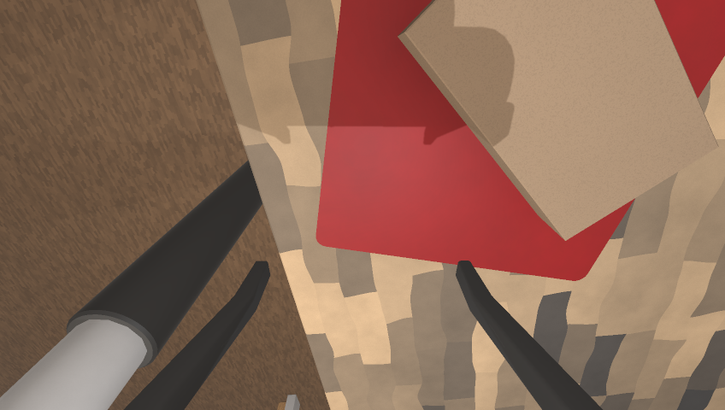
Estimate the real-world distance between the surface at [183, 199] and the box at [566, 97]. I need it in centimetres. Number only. 125.0
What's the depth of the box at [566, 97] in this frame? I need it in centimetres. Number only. 18.0
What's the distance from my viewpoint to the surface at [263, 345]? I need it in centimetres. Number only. 149.6
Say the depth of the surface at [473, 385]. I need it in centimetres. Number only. 36.9
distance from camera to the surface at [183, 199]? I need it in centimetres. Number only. 113.8
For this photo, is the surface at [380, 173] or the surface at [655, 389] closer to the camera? surface at [380, 173]
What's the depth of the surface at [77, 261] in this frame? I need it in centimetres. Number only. 127.5
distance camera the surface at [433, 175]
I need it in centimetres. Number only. 24.6
